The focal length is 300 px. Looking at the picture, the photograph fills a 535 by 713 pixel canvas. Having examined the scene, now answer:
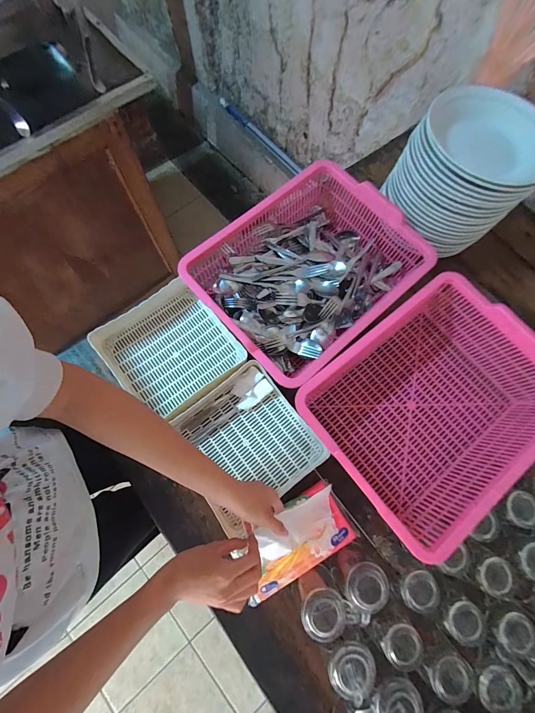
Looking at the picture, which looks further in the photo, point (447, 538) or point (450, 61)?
point (450, 61)

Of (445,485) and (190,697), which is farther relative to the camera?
(190,697)

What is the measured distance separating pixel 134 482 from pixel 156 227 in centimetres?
82.0

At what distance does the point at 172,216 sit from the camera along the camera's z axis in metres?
1.57

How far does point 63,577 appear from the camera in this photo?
13.96 inches

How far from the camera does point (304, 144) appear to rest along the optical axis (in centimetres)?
135.0

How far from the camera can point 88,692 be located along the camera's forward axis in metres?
0.29

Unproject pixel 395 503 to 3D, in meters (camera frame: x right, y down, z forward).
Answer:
(0.229, 0.262, 0.529)

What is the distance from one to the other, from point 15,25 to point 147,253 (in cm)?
55.1

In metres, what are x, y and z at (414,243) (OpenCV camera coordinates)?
(0.288, -0.221, 0.580)

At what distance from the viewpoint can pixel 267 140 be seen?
4.784 feet

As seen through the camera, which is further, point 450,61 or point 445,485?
point 450,61

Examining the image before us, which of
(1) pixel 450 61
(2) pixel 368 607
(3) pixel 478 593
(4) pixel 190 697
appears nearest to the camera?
(2) pixel 368 607

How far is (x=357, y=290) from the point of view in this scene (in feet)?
1.96

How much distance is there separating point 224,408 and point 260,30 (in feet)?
5.23

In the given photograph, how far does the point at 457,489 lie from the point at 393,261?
17.44 inches

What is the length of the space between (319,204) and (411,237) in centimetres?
22.8

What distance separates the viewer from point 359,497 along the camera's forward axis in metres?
0.54

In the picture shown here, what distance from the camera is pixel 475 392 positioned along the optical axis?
0.59 m

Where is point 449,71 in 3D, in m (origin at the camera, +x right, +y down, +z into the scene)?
(0.492, -0.769, 0.800)

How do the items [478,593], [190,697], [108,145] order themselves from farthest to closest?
[190,697], [108,145], [478,593]

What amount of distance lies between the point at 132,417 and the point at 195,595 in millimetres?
230

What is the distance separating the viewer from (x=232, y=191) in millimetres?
1669
